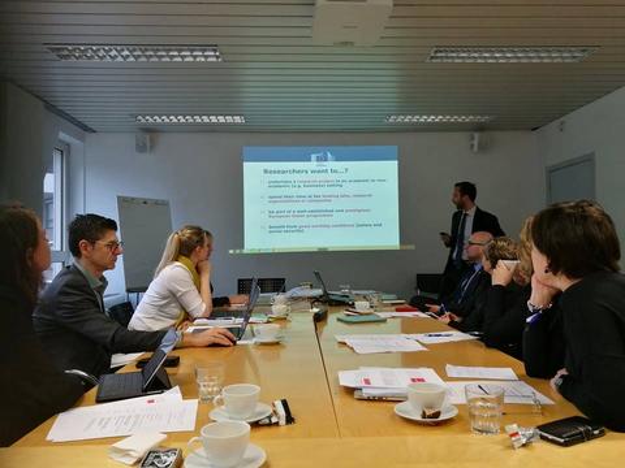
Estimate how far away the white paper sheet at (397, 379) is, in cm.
164.1
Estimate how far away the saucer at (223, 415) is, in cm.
132.3
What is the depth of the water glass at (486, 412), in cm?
125.5
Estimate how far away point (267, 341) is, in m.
2.375
